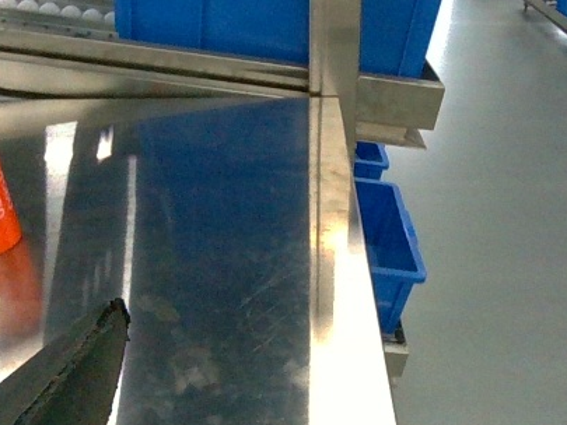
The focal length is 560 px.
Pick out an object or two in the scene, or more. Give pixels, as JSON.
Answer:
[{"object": "table", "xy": [324, 262]}]

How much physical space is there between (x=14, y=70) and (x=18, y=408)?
2.543ft

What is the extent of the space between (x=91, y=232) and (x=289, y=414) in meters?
0.254

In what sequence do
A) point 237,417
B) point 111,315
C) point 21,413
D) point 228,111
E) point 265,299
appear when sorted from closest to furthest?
point 21,413 < point 111,315 < point 237,417 < point 265,299 < point 228,111

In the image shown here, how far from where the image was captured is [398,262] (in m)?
1.191

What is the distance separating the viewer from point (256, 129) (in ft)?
2.193

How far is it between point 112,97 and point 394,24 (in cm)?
40.5

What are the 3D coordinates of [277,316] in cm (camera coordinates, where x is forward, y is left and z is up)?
(39.6, 0.4, -7.3)

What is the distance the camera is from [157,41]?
32.02 inches

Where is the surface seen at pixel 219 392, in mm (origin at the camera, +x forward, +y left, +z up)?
(343, 39, -109)

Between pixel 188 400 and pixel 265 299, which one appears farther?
pixel 265 299

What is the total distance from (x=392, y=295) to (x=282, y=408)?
0.780 metres

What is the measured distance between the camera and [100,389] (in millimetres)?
94

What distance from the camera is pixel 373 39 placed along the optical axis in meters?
0.786

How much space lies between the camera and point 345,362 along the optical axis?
1.180 ft

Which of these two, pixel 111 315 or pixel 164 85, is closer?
pixel 111 315

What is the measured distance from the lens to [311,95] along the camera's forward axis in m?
0.748

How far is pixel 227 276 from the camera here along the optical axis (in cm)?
43.5
